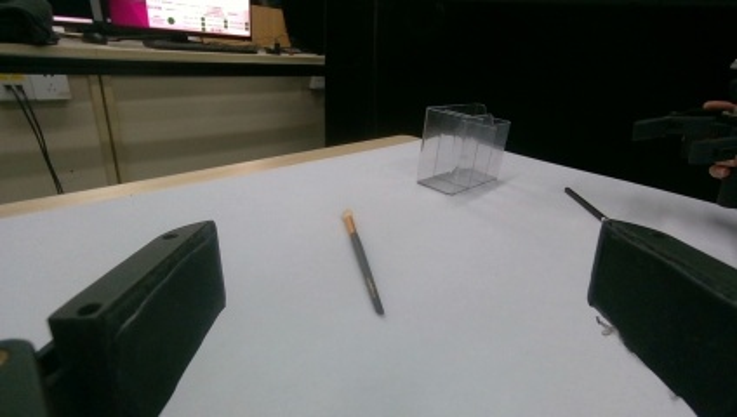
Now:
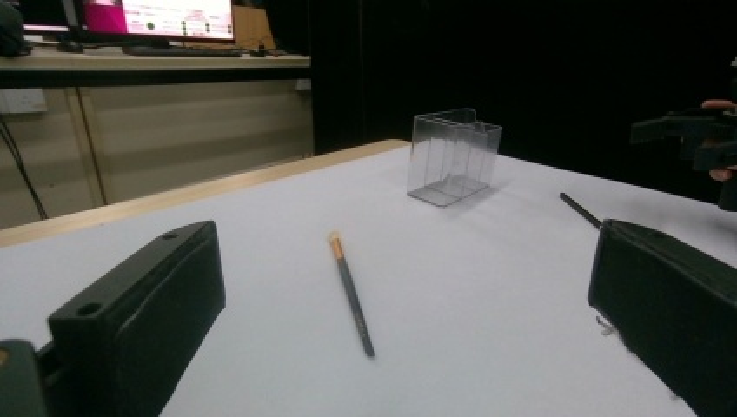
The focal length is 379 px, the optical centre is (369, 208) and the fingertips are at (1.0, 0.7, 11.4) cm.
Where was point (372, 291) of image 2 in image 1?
[383, 262]
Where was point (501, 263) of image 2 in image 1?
[505, 246]
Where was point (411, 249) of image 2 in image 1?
[419, 230]
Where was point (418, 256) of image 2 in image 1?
[426, 236]
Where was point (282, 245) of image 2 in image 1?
[297, 221]
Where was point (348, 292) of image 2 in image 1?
[360, 262]
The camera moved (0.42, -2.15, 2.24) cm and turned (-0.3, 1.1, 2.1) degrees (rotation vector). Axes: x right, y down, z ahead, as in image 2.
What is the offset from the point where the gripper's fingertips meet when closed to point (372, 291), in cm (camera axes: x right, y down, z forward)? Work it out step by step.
Match in image 1: (383, 262)
Lens distortion: small
Corrected for the turn = (383, 262) rotated by (0.3, -1.1, -2.1) degrees = (378, 260)
Shift in y = 260 - 291 = -31 px
Pixels from centre = 260 - 208 = 52 px
Depth = (focal length * move down - pixels from centre * move ahead) / shift = (379 * (-2.15) - 52 * 2.24) / (-31) = (-814.85 - 116.48) / (-31) = -931.33 / (-31) = 30.0 cm
Right of the camera = (x - centre x) * depth / focal length = (372 - 369) * 30.0 / 379 = 0.2 cm
Down from the camera = (y - centre y) * depth / focal length = (291 - 208) * 30.0 / 379 = 6.6 cm
From the fingertips = (right, down, depth) - fingertips = (0.2, 6.6, 30.0) - (1.0, 0.7, 11.4) = (-0.8, 5.9, 18.6) cm
Between the fingers? no
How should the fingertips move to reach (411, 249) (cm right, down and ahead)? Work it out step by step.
Match in image 1: (419, 230)
Lens distortion: small
Corrected for the turn = (419, 230) rotated by (0.3, -1.1, -2.1) degrees = (412, 226)
Shift in y = 226 - 249 = -23 px
Pixels from centre = 226 - 208 = 18 px
Depth = (focal length * move down - pixels from centre * move ahead) / shift = (379 * (-2.15) - 18 * 2.24) / (-23) = (-814.85 - 40.32) / (-23) = -855.17 / (-23) = 37.2 cm
Right of the camera = (x - centre x) * depth / focal length = (411 - 369) * 37.2 / 379 = 4.1 cm
Down from the camera = (y - centre y) * depth / focal length = (249 - 208) * 37.2 / 379 = 4.0 cm
From the fingertips = (right, down, depth) - fingertips = (4.1, 4.0, 37.2) - (1.0, 0.7, 11.4) = (3.1, 3.3, 25.8) cm
Between the fingers? no
